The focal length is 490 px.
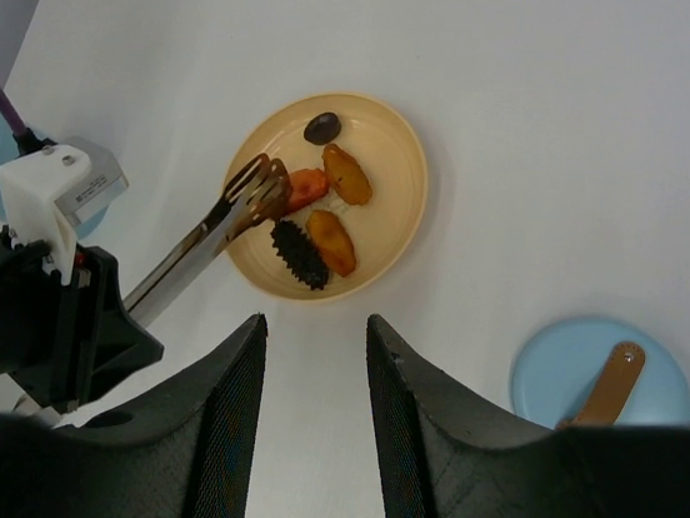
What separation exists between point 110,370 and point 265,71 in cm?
34.9

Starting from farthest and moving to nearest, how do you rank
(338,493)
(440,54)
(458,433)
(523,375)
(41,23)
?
(41,23)
(440,54)
(338,493)
(523,375)
(458,433)

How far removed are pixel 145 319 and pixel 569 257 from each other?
1.046 ft

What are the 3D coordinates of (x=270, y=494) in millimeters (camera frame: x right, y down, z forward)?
(-61, 194, 400)

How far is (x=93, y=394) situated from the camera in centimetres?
30.5

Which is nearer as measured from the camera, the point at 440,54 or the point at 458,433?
the point at 458,433

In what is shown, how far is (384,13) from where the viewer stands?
0.49 meters

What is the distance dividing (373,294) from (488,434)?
0.35m

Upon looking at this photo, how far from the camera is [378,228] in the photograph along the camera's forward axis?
0.43 m

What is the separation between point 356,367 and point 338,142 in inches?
8.16

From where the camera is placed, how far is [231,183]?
0.40m

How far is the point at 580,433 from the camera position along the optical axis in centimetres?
3.5

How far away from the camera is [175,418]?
72mm

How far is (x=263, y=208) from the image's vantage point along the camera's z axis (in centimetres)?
40.5

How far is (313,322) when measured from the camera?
428 mm

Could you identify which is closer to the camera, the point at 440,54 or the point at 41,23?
the point at 440,54

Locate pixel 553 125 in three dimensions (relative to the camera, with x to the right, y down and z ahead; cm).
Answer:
(17.0, -10.9, 40.5)

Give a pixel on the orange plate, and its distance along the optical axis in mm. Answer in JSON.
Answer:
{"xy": [393, 218], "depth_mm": 422}
